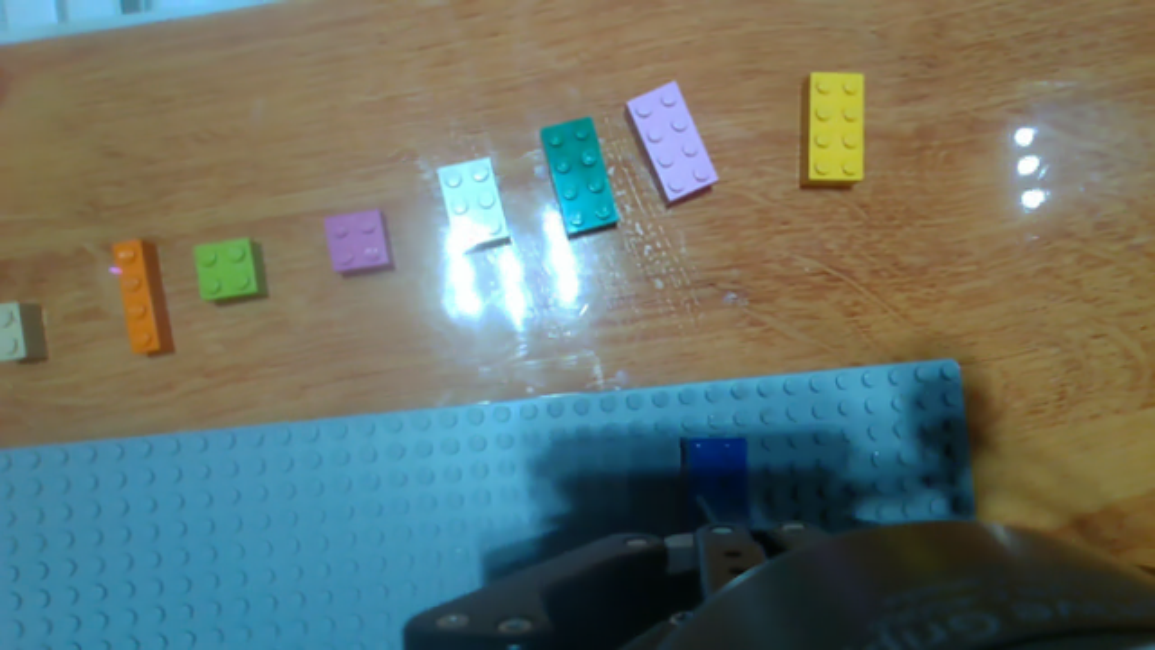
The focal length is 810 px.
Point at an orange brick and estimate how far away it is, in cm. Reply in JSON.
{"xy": [147, 315], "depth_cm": 23.2}
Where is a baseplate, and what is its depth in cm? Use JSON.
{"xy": [275, 535], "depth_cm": 23.8}
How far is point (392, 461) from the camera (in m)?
0.240
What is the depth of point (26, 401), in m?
0.238
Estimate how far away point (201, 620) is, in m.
0.236
